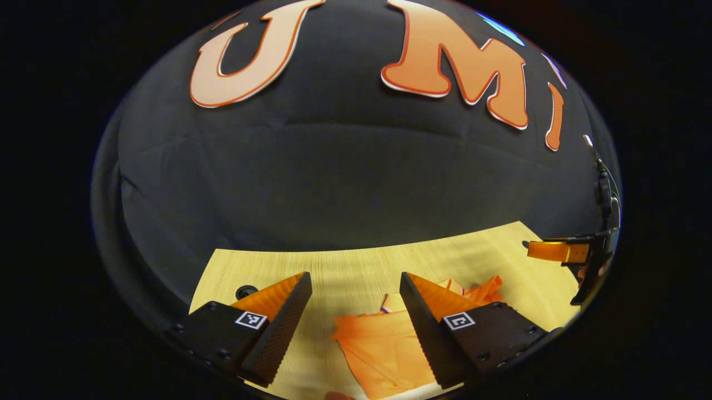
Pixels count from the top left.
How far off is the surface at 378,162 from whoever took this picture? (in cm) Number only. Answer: 29.4
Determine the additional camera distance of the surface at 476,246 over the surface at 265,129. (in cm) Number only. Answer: 19.8
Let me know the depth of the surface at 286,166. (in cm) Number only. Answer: 27.9
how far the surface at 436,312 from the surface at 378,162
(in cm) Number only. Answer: 26.4
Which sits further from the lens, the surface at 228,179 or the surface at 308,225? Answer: surface at 308,225
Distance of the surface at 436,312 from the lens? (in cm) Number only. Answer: 7.7
